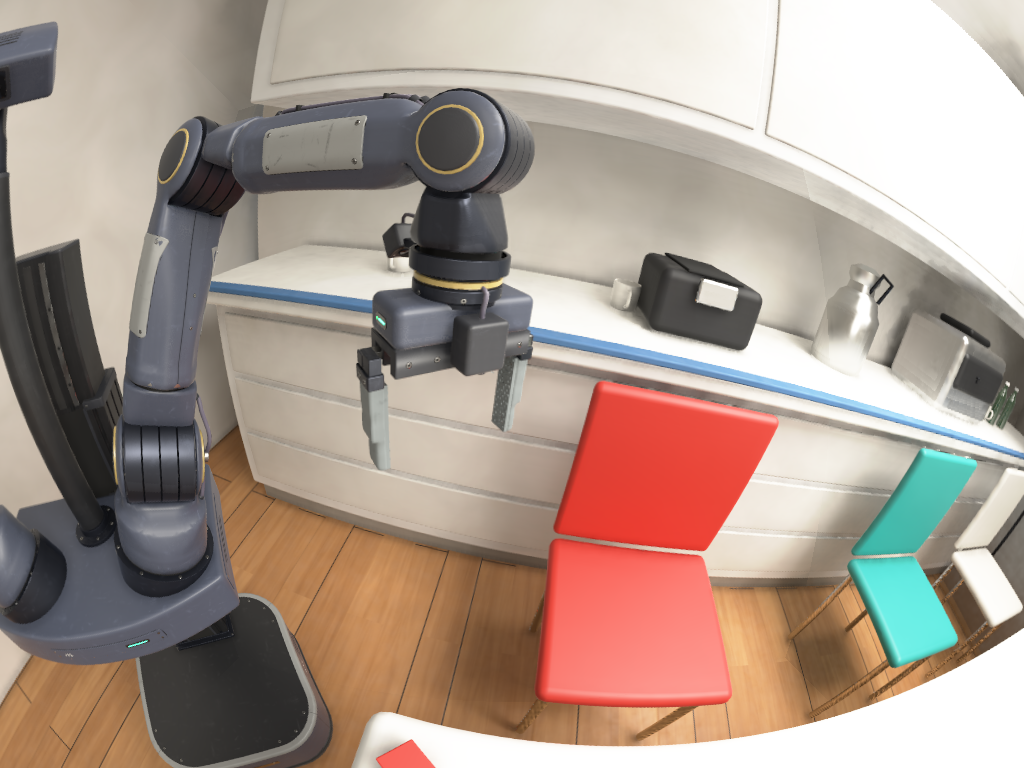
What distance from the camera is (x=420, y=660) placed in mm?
1020

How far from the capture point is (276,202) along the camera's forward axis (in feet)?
4.947

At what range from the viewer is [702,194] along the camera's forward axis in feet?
4.265

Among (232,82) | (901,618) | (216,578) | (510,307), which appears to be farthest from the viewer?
(232,82)

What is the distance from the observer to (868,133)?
663mm

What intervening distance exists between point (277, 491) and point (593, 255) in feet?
5.231

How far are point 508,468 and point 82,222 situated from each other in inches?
65.11

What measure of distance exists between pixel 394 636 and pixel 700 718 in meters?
1.030

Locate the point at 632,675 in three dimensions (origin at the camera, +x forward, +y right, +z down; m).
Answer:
(0.642, 0.242, 0.586)

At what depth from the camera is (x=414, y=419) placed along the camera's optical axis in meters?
1.144

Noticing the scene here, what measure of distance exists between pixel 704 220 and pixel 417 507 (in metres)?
1.489

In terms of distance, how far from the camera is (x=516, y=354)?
1.020 ft

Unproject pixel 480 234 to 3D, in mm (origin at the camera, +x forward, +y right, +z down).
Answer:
(230, -19, -89)

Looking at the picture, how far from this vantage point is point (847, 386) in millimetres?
1014

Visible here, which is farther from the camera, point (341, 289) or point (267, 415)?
point (267, 415)

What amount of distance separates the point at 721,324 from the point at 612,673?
3.046 feet

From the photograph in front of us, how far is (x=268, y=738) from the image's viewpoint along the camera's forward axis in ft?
1.737

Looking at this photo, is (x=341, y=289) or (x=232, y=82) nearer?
(x=341, y=289)

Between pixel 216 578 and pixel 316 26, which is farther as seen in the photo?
pixel 316 26

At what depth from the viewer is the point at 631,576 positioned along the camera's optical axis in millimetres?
877

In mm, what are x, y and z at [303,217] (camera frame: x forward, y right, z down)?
(1532, -928, -741)

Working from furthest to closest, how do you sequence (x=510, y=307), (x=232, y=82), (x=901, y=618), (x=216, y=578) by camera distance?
(x=232, y=82)
(x=901, y=618)
(x=216, y=578)
(x=510, y=307)

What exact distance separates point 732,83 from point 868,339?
38.84 inches
